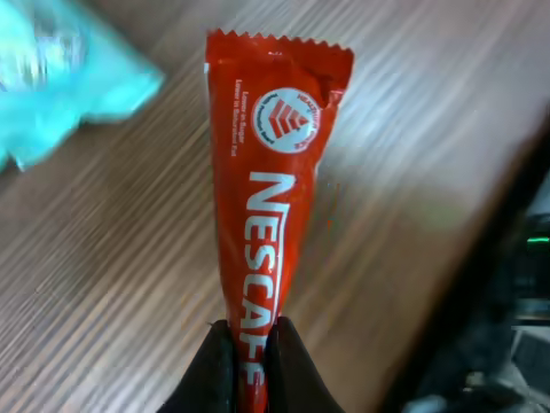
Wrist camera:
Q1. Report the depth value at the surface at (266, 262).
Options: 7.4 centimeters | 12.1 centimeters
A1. 7.4 centimeters

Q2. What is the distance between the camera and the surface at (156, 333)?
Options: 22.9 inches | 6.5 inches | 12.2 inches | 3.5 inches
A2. 6.5 inches

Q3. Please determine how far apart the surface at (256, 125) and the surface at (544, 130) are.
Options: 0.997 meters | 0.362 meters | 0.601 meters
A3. 0.362 meters

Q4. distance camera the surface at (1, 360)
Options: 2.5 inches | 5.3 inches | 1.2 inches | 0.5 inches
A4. 5.3 inches

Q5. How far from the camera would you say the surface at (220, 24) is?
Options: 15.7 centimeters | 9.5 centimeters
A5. 15.7 centimeters

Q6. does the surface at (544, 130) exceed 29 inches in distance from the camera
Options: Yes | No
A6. No

